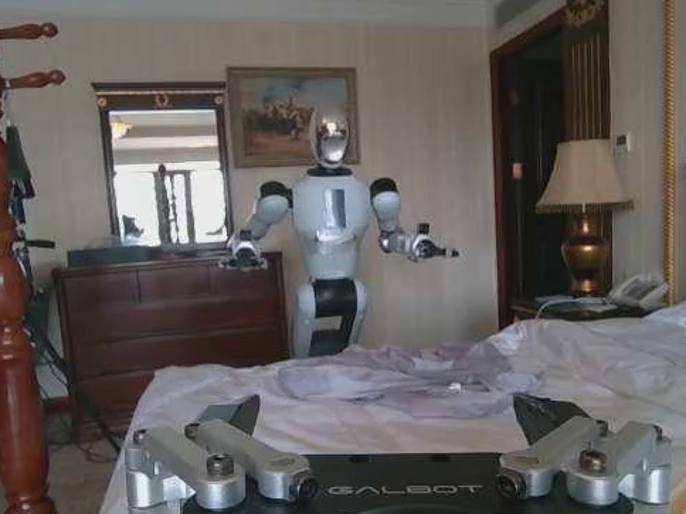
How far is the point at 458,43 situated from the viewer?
3816 mm

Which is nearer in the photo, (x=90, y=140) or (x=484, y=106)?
(x=90, y=140)

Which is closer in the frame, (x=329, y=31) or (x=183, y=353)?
(x=183, y=353)

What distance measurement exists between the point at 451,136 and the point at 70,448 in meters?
2.955

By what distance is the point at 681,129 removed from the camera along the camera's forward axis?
7.628 ft

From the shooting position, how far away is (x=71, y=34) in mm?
3280

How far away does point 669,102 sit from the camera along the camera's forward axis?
235.7 centimetres

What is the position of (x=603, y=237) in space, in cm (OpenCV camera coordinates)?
(124.7, -9.4, 263.9)

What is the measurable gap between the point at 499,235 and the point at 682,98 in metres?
1.676

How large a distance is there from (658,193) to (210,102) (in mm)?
2496

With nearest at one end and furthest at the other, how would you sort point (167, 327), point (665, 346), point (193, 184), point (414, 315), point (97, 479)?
point (665, 346) → point (97, 479) → point (167, 327) → point (193, 184) → point (414, 315)

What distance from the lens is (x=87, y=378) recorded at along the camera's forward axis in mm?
2920

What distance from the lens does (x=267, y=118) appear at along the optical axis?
11.606ft

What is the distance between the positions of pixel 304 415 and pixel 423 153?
9.453ft

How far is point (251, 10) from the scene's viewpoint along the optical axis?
3.503 m

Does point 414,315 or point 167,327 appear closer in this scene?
point 167,327

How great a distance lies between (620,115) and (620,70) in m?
0.212

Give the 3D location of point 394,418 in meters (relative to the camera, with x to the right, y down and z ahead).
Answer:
(0.109, 0.339, 1.154)

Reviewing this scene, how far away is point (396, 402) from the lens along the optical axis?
3.911 ft

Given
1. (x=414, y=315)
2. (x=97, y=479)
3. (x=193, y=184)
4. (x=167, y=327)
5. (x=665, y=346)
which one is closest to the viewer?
(x=665, y=346)

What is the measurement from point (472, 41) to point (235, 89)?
164.5 cm

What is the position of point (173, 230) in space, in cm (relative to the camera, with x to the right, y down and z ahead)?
(-102.2, -16.0, 341.2)

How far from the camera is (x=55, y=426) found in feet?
10.124
